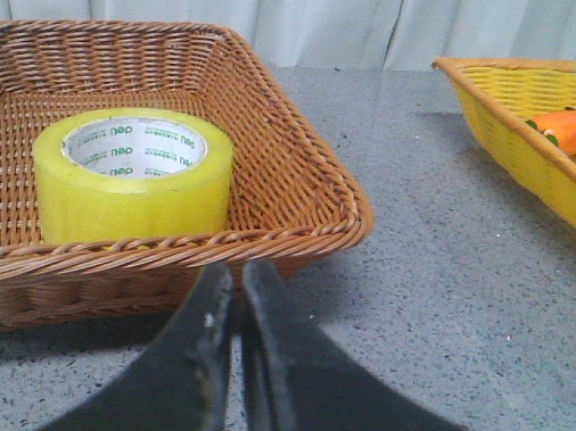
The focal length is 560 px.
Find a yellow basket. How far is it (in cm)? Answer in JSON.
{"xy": [533, 92], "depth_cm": 52.3}
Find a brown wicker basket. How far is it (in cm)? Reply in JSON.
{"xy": [186, 67], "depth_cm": 52.2}
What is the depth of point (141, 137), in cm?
35.3
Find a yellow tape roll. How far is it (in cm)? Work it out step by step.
Pixel: (158, 185)
Endpoints: (36, 179), (231, 165)
Size in the image = √((231 − 36)² + (179 − 165)²) = 196 px
Real size ≈ 10.3 cm
Depth = focal length × real size / size in the image = 560 × 10.3 / 196 = 29.4 cm
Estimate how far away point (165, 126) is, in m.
0.349
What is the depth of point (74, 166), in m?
0.288
